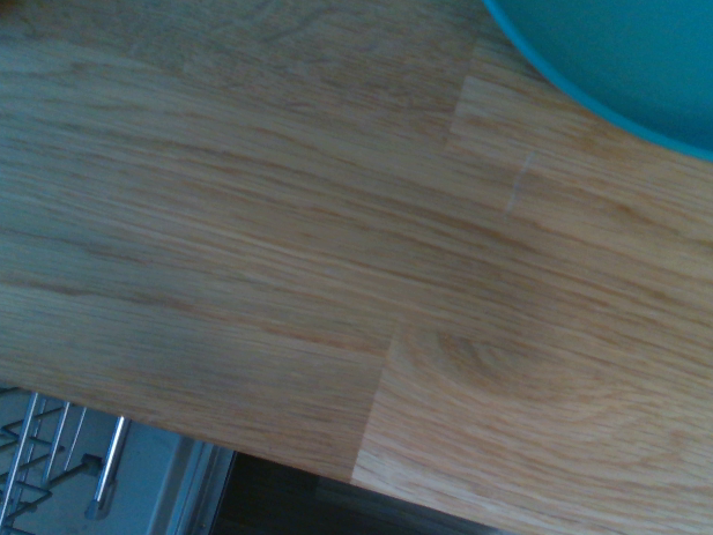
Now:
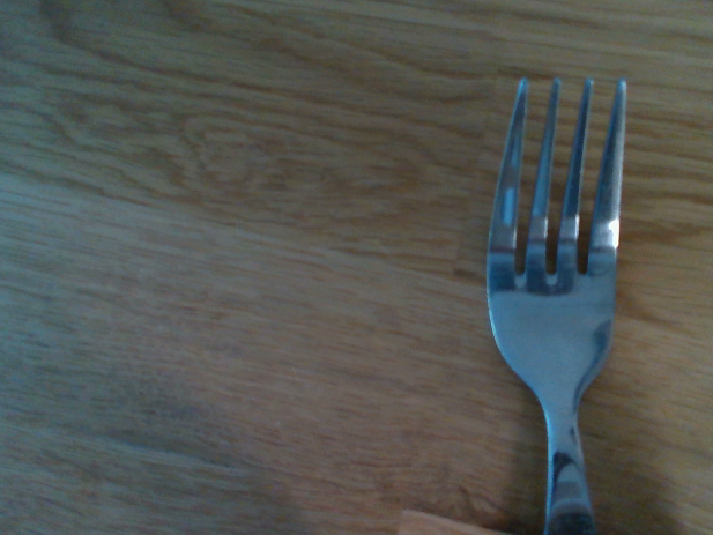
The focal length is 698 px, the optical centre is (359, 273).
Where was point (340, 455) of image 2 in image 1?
out of view
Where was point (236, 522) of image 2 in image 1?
out of view
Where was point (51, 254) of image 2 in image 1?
out of view
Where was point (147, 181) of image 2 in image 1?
out of view
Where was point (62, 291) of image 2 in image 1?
out of view
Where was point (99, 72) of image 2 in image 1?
out of view
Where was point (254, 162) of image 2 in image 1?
out of view
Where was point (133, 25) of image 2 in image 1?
out of view
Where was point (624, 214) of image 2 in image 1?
out of view
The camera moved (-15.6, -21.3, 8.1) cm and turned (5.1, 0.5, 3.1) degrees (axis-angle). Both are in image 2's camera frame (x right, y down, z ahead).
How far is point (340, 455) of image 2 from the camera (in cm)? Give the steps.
In image 1: out of view, so can't triangulate
Depth ~ 15.9 cm
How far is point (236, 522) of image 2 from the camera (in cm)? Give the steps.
In image 1: out of view, so can't triangulate
Depth ~ 15.7 cm
